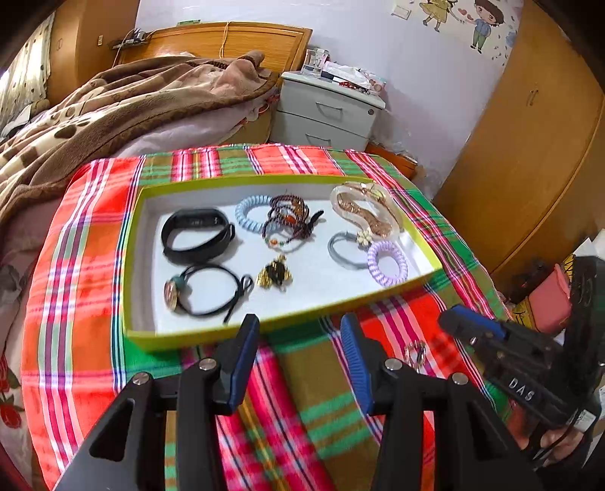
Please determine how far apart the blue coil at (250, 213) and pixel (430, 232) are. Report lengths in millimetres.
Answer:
248 millimeters
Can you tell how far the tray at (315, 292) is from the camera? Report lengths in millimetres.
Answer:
189 millimeters
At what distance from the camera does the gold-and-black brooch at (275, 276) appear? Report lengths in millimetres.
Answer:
177 millimeters
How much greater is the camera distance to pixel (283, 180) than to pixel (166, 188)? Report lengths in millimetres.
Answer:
50 millimeters
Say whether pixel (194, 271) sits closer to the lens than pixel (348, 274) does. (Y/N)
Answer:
Y
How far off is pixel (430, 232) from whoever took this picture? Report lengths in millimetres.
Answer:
296 millimeters
